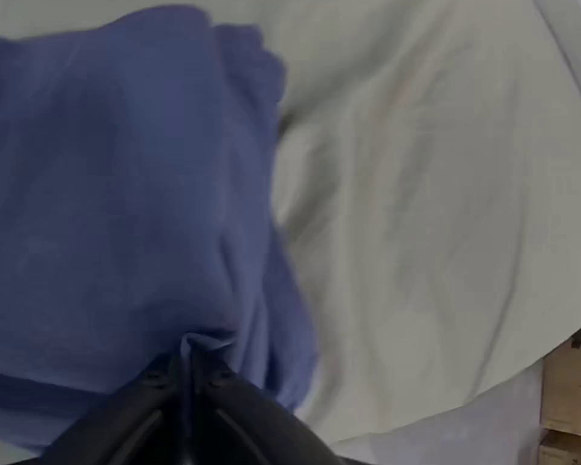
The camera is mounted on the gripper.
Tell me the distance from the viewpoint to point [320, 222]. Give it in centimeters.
14.4
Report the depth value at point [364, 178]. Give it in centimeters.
15.6
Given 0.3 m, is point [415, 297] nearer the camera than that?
Yes
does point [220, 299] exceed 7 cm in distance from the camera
Yes
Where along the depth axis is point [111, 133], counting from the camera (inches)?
4.6
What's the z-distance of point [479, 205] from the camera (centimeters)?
18.5
